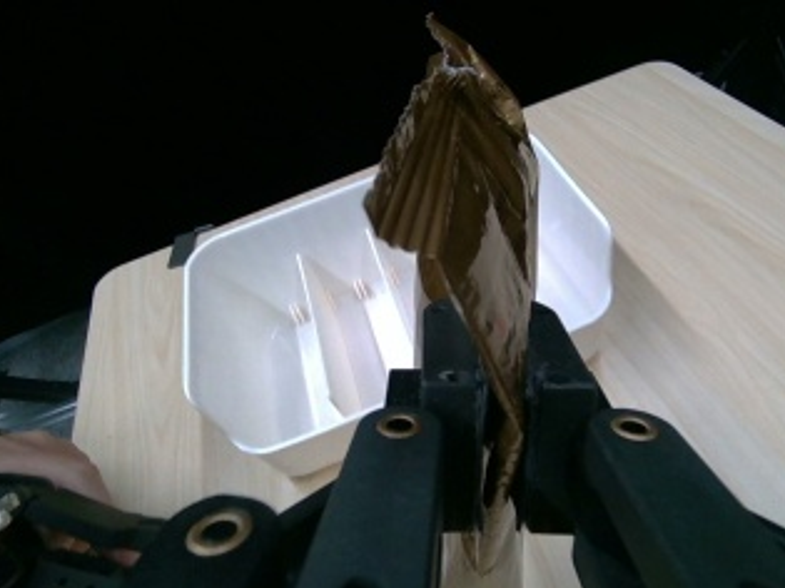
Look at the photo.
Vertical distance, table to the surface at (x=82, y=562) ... 10.0 cm
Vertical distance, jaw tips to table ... 20.4 cm
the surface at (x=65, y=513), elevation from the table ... 11.5 cm
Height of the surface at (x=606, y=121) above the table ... 0.0 cm
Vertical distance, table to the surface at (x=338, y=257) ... 4.6 cm
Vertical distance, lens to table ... 29.2 cm
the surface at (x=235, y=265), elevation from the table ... 7.1 cm
